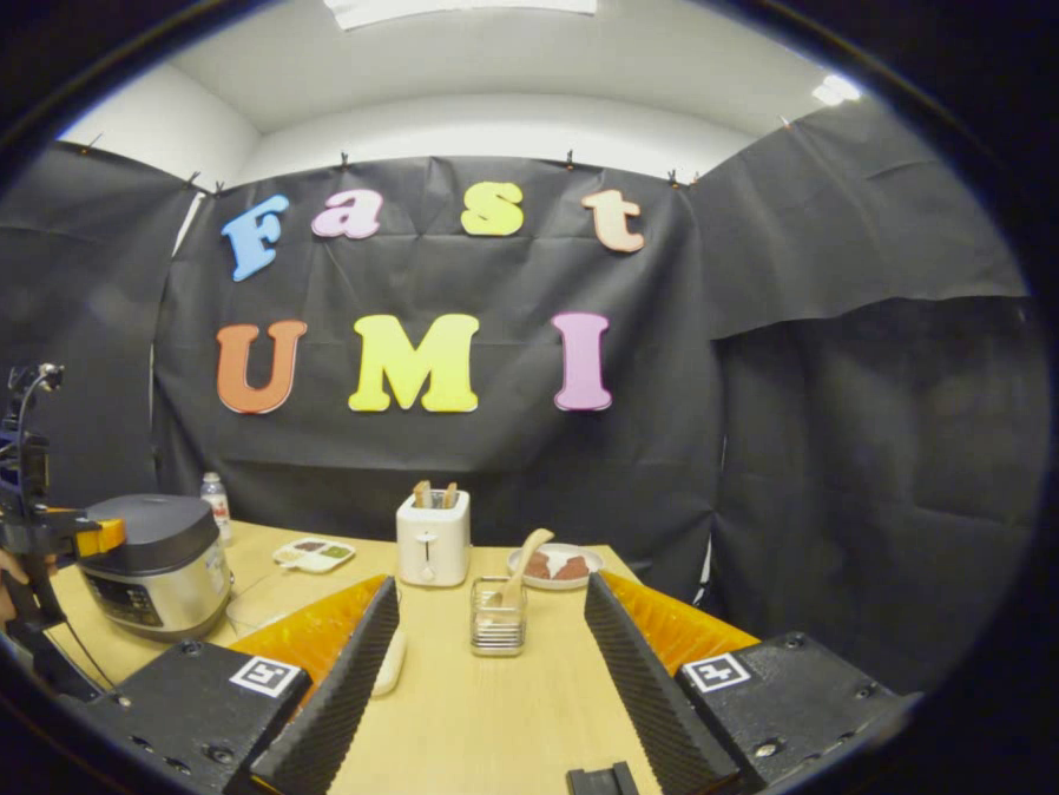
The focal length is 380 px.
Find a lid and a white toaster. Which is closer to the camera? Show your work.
Lid: at (171, 532), depth ~ 33.1 cm
White toaster: at (433, 529), depth ~ 62.5 cm
Comparison: 33.1 < 62.5
Answer: lid
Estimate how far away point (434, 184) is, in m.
0.94
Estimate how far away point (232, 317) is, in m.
0.91
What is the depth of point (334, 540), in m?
0.83
